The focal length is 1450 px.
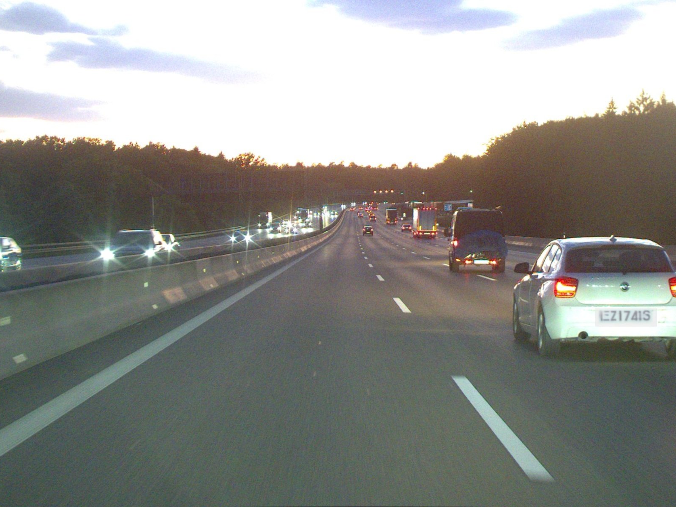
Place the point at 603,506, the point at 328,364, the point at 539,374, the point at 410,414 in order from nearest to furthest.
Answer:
the point at 603,506
the point at 410,414
the point at 539,374
the point at 328,364

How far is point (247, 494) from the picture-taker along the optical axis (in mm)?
8138

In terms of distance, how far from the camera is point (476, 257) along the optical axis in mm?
51867

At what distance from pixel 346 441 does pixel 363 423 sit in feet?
3.23

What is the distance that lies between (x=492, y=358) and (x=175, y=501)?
8.94 metres

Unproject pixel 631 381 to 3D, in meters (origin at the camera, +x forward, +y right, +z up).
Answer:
(14.06, 2.86, -1.24)

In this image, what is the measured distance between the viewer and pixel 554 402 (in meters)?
12.5

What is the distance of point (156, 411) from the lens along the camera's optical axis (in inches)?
463

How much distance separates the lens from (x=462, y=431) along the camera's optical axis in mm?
10725

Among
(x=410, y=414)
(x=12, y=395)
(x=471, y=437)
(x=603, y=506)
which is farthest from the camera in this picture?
(x=12, y=395)

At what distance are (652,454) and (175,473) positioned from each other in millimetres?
3174

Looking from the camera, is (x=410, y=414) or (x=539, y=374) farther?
(x=539, y=374)

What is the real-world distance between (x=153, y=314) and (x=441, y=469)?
1556 cm

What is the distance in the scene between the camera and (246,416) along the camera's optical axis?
11.5m

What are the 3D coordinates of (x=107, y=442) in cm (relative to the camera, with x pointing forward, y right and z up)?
(1006, -160, -130)

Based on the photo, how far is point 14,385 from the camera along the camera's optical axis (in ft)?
44.6

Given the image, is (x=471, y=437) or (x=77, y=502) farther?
(x=471, y=437)

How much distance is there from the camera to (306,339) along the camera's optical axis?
19274 millimetres

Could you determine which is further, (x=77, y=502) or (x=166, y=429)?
(x=166, y=429)

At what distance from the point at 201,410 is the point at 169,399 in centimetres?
83

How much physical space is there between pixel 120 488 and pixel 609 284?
7.99 meters

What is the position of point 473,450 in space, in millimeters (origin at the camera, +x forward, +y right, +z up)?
(9799, 916, -1326)

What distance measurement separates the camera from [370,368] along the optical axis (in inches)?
603
